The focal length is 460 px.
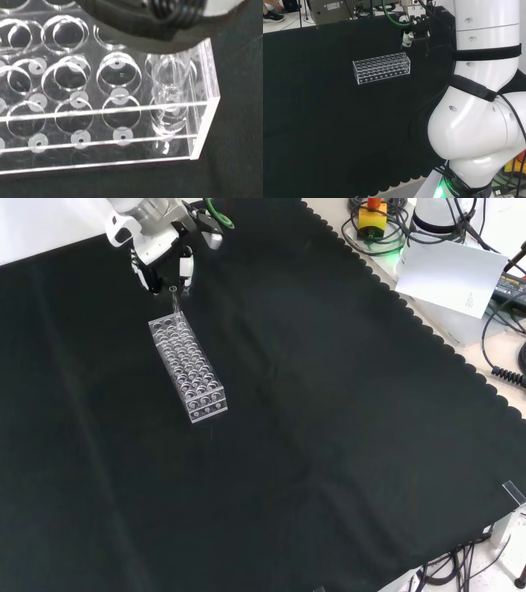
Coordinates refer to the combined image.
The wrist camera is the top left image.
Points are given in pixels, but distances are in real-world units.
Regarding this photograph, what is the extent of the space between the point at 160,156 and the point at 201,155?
0.023 metres

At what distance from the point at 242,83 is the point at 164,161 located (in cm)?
6.9

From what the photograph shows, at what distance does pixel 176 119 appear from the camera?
260 mm

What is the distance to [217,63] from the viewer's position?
0.951 ft

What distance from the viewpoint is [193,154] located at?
256 millimetres

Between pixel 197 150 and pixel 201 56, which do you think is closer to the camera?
pixel 201 56

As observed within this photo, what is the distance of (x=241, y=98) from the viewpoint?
0.915 ft

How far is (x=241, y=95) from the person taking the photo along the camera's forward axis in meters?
0.280

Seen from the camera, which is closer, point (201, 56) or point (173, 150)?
point (201, 56)

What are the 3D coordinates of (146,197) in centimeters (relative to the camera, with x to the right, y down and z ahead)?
(0.8, 5.4, 25.2)

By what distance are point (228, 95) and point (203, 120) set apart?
0.232ft

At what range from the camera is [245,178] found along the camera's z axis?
0.257 meters

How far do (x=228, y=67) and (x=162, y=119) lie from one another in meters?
0.057

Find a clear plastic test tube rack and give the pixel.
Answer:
(26, 114)

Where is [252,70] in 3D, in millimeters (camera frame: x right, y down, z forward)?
(73, -17, 287)

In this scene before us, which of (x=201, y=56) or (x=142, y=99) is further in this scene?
(x=142, y=99)

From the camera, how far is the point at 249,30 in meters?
0.301

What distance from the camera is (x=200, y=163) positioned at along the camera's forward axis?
0.261 meters
